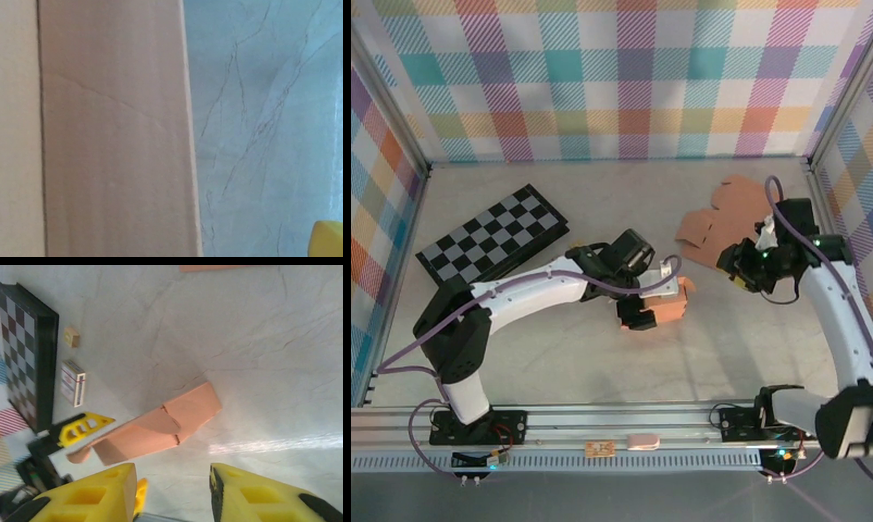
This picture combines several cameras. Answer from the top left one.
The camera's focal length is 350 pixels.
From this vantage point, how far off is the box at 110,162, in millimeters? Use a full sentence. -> In camera coordinates, the box at 110,162 has a depth of 90 mm.
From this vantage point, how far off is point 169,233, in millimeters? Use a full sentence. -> In camera coordinates, point 169,233 has a depth of 89 mm.
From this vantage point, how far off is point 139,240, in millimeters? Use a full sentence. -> In camera coordinates, point 139,240 has a depth of 89 mm.
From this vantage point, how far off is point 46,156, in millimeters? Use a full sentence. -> In camera coordinates, point 46,156 has a depth of 89 mm.
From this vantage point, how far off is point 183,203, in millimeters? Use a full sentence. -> In camera coordinates, point 183,203 has a depth of 90 mm.
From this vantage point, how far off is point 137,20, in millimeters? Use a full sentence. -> In camera coordinates, point 137,20 has a depth of 92 mm.
